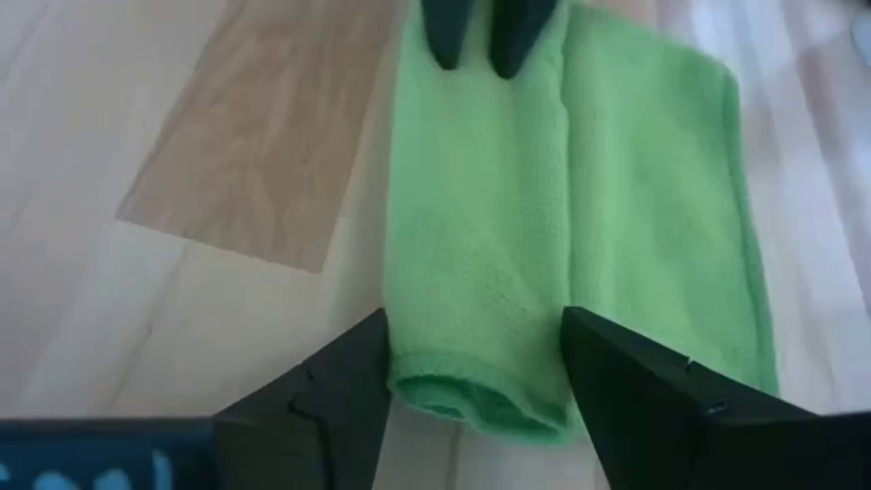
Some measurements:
The gripper should point straight at the ridge at (477, 274). How far must it move in each in-plane direction? Report lengths in millimeters. Answer in a sentence.
For a straight-on approach to the ridge at (477, 274), shift the end effector 1 mm right and 8 mm up.
Estimate the camera's range to the ridge at (477, 274). Report lengths in millimeters. Answer in a sentence.
From the viewpoint of this photo, the ridge at (477, 274) is 115 mm away.
